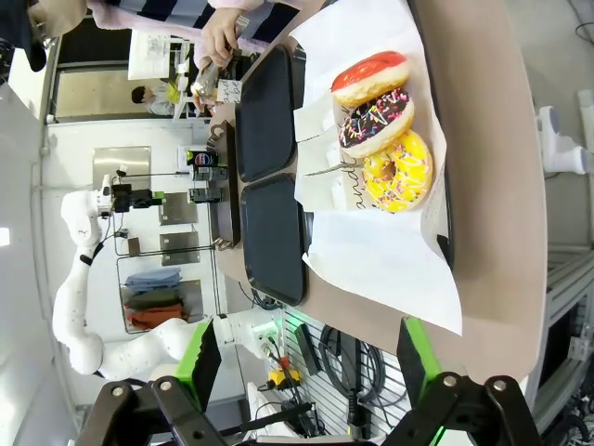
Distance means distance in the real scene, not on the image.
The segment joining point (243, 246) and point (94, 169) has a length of 3476mm.
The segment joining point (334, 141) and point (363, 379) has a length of 539mm.
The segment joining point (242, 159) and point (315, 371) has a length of 609mm.
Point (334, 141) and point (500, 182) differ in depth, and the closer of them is point (500, 182).
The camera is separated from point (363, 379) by 712mm.
